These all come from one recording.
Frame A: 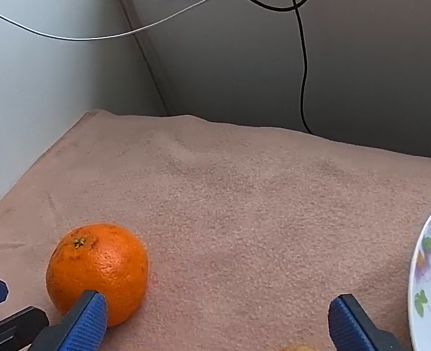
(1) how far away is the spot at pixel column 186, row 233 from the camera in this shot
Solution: around 24.0 centimetres
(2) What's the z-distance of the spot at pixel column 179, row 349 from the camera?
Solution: around 17.8 centimetres
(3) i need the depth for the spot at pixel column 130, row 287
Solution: around 18.7 centimetres
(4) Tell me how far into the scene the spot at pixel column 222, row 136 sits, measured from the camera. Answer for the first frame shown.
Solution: around 31.2 centimetres
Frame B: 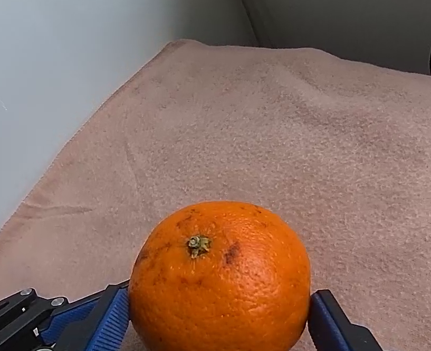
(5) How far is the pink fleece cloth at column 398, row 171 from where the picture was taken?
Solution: around 15.9 centimetres
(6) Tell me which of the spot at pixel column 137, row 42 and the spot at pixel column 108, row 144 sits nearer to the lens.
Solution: the spot at pixel column 108, row 144
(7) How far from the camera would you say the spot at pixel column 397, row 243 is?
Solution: around 13.8 centimetres
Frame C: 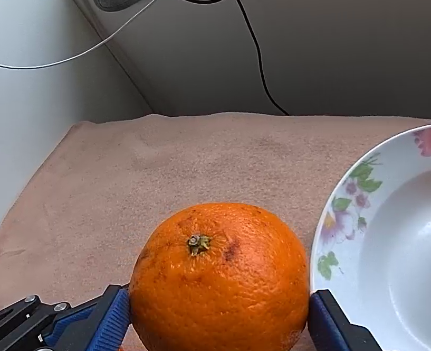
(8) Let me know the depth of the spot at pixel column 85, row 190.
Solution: around 34.5 centimetres
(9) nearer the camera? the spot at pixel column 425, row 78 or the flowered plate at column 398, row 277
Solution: the flowered plate at column 398, row 277
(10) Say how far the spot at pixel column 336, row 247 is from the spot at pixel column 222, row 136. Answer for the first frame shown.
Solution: around 15.8 centimetres
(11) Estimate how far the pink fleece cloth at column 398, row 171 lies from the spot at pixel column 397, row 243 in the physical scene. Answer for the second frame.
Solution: around 4.3 centimetres
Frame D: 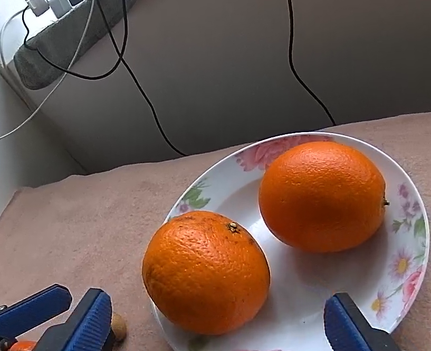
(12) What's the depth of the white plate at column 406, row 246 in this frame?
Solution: around 15.2 centimetres
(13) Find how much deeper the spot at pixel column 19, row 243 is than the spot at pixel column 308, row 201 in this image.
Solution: around 22.8 centimetres
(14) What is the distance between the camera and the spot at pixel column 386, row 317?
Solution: around 12.9 centimetres
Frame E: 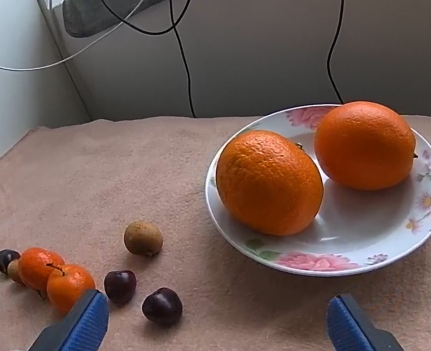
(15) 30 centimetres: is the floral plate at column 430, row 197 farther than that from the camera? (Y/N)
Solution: N
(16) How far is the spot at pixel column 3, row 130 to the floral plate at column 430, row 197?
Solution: around 58.7 centimetres
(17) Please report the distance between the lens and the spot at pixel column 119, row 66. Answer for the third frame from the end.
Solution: around 54.3 centimetres
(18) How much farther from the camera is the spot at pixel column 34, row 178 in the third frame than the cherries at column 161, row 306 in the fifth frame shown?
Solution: 23.7 centimetres
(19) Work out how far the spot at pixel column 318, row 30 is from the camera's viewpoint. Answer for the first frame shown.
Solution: around 33.6 centimetres
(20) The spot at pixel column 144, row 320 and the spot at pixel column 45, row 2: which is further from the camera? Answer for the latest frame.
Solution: the spot at pixel column 45, row 2
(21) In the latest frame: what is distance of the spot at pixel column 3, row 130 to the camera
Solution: around 46.8 centimetres
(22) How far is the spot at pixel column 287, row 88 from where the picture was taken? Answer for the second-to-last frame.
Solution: around 40.4 centimetres
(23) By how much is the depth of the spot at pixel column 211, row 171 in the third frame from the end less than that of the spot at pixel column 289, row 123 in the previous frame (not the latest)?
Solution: 16.7 centimetres
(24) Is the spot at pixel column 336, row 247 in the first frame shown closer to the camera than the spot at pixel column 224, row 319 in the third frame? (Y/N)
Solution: N
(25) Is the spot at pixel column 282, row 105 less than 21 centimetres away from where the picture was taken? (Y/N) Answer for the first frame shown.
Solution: N
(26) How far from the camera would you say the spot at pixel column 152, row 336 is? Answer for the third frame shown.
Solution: around 9.9 centimetres
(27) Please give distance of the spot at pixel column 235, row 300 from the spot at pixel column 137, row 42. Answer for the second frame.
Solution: around 31.1 centimetres
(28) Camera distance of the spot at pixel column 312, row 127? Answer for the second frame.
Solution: around 20.2 centimetres
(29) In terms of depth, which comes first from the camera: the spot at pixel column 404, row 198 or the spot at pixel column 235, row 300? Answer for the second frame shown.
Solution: the spot at pixel column 235, row 300
